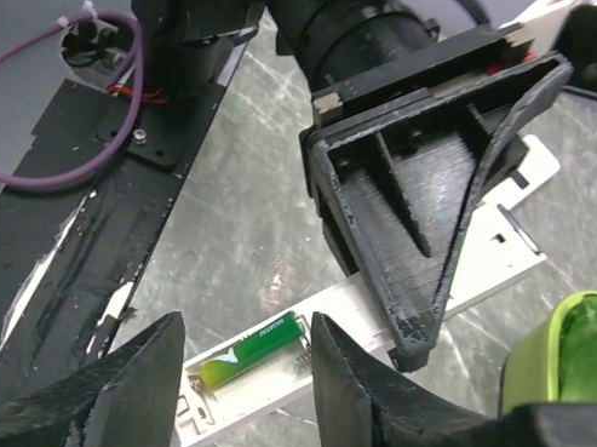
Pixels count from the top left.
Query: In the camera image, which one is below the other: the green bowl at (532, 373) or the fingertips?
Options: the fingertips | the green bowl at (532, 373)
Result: the green bowl at (532, 373)
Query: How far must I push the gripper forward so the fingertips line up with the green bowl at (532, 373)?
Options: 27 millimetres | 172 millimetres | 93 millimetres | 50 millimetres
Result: 93 millimetres
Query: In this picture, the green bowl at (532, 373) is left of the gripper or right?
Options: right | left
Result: right
